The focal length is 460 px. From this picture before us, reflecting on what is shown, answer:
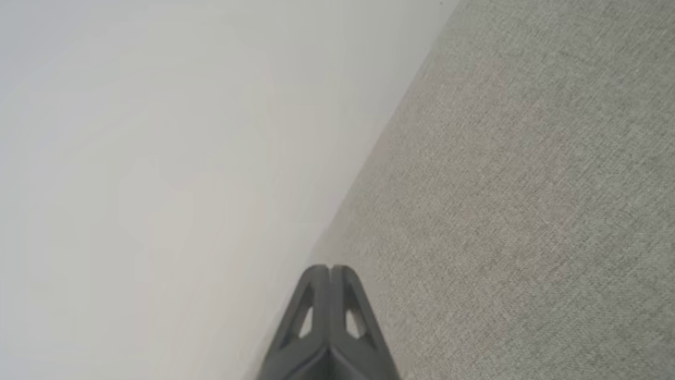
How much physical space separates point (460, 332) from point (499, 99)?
0.409 feet

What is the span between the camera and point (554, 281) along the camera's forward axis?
0.586 feet

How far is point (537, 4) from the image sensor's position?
0.830ft

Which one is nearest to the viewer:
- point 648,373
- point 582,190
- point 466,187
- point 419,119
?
point 648,373

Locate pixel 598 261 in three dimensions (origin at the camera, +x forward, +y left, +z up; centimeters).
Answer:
(16.5, -9.3, -2.6)

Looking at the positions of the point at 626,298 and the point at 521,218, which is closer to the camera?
the point at 626,298

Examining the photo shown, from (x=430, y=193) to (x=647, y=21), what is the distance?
136 mm

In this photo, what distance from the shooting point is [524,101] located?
0.757 feet

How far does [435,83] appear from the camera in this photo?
1.090 feet

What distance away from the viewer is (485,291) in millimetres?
208

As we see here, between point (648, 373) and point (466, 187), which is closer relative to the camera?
point (648, 373)

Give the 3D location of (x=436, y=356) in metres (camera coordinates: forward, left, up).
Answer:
(0.222, -0.048, -0.081)

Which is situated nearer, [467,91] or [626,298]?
[626,298]

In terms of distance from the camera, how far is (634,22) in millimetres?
187

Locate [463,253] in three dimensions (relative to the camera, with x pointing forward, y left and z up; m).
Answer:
(0.230, -0.063, -0.032)

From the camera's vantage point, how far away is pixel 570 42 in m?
0.22

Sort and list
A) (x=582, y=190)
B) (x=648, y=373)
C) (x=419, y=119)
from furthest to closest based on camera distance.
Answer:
(x=419, y=119) → (x=582, y=190) → (x=648, y=373)

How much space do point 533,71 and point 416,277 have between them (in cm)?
12.4

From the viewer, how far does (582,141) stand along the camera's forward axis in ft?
0.62

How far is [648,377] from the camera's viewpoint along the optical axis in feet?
0.45

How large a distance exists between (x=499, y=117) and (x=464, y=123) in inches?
1.26

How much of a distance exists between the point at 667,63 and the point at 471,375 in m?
0.14

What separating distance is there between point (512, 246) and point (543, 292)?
0.03 meters
